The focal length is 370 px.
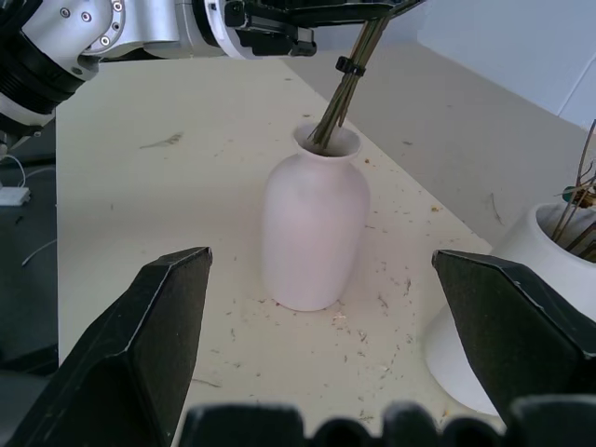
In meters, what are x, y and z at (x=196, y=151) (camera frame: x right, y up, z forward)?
(-0.127, 0.092, 0.476)

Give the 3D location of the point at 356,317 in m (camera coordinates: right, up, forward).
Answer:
(0.052, -0.080, 0.311)

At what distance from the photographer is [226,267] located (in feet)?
1.096

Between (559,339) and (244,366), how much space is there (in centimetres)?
23.8

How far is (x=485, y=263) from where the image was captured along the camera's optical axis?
3.24 inches

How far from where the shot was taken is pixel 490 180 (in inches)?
19.36

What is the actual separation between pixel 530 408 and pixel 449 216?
0.404 meters

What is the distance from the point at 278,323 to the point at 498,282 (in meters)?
0.239

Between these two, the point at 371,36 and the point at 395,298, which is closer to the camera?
the point at 371,36

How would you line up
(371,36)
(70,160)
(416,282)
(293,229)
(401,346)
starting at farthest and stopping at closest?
1. (70,160)
2. (416,282)
3. (401,346)
4. (293,229)
5. (371,36)

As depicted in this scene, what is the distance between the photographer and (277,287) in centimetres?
29.8

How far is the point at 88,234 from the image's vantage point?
34.8 centimetres

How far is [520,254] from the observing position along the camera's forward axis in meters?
0.202

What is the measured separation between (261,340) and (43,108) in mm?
224

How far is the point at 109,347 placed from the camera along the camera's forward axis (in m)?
0.058

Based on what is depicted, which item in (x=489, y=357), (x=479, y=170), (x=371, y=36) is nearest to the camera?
(x=489, y=357)

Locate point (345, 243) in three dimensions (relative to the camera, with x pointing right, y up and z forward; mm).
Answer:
(36, -15, 262)

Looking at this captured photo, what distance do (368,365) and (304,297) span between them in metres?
0.071

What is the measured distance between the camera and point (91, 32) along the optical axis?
0.703 ft

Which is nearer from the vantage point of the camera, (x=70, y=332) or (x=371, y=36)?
(x=371, y=36)

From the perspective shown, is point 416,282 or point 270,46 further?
point 416,282

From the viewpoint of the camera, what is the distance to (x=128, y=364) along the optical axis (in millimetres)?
58

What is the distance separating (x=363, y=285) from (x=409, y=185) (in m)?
0.183
